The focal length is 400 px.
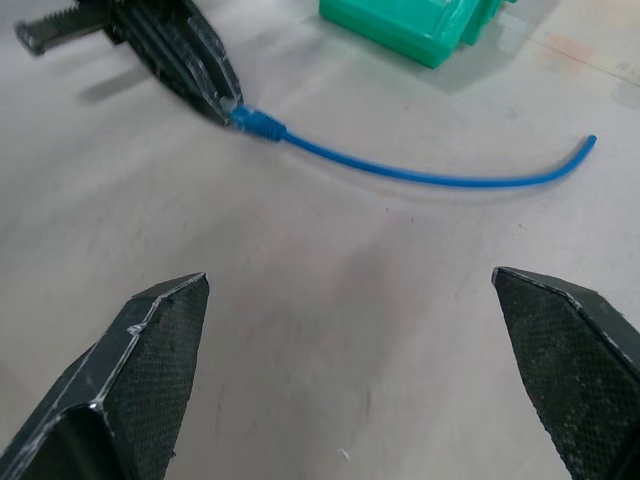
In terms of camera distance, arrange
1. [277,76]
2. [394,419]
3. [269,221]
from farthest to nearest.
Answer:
[277,76] > [269,221] > [394,419]

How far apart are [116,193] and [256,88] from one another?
0.094 m

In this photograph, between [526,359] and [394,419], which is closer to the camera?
[526,359]

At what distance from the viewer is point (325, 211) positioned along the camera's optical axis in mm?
174

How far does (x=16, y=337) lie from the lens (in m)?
0.133

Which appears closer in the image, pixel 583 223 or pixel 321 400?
pixel 321 400

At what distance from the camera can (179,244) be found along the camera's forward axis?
6.25 inches

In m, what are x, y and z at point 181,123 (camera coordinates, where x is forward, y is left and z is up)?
(0.197, 0.066, 0.058)

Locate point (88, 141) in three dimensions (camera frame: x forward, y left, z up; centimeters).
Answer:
(18.6, 10.7, 4.7)

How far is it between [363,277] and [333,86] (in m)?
0.121

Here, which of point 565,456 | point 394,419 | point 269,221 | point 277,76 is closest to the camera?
point 565,456

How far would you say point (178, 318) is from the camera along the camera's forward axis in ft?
0.270

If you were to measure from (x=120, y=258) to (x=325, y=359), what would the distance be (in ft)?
0.288

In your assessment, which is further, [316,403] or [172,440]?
[316,403]

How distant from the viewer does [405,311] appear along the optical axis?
0.151m

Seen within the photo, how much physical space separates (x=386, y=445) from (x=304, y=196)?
0.104m

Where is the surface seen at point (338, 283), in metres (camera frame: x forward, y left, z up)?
(0.156, -0.010, -0.017)

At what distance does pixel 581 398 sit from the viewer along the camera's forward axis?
0.069 metres

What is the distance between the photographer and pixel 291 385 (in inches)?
5.21

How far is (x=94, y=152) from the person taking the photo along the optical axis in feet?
0.599

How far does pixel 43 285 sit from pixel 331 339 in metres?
0.108

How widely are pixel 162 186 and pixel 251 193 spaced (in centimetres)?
4.0

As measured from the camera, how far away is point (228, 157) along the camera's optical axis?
0.614ft
